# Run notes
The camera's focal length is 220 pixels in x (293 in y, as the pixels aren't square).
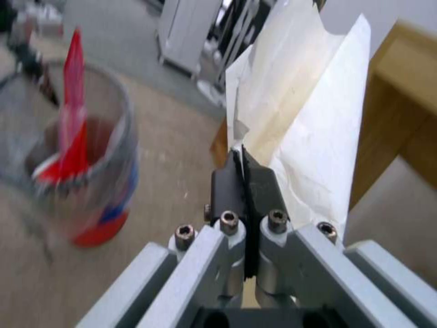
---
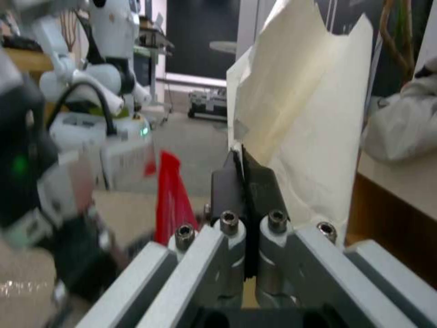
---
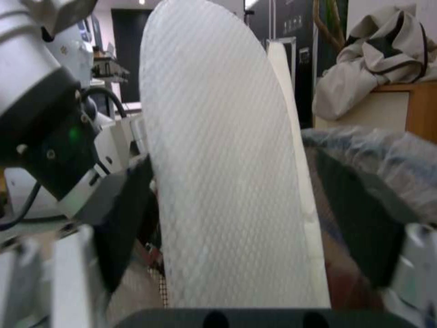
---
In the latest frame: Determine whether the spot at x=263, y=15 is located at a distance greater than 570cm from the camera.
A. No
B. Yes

A.

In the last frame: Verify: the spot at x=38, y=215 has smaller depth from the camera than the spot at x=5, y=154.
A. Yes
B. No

B.

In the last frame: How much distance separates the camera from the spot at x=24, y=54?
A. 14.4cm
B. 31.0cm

A.

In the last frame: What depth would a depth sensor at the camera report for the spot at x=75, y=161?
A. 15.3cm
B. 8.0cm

A.

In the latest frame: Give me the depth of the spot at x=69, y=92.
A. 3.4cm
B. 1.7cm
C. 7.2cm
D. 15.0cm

D.

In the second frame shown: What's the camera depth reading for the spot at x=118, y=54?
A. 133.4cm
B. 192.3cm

A.

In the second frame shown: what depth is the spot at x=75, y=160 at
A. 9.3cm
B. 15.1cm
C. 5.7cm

B.

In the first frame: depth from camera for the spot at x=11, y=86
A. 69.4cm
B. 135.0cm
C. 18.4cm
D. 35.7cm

D.

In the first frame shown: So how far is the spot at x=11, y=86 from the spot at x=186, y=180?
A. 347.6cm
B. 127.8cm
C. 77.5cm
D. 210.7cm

C.

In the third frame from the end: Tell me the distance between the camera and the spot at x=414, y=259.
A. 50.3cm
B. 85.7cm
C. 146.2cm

B.

